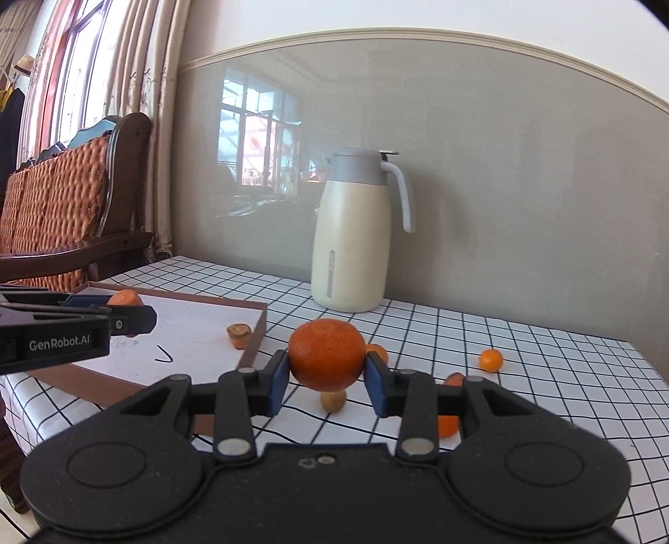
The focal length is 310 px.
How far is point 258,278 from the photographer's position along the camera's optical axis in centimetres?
65.9

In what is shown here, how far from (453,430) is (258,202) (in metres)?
0.617

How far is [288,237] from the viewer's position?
689mm

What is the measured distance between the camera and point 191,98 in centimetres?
69.2

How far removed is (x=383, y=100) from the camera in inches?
21.13

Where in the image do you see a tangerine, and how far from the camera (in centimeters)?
(326,354), 13.3 centimeters

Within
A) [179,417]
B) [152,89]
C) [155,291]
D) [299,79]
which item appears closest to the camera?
[179,417]

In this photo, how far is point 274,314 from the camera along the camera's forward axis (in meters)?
0.503

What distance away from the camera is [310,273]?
69.1cm

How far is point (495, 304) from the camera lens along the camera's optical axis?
1.829ft

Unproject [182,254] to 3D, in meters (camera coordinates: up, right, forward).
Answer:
(0.086, -0.411, 0.826)

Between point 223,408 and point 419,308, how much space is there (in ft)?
1.756

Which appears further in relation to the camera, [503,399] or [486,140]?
[486,140]

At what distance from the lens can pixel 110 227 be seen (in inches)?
25.88

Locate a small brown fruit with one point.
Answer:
[333, 401]

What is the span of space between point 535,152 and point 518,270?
234 mm

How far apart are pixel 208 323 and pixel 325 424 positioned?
9.45 inches

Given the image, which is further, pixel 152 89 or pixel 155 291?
pixel 152 89

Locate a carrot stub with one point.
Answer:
[240, 332]

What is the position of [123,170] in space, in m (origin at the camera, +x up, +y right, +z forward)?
(0.297, -0.531, 0.651)
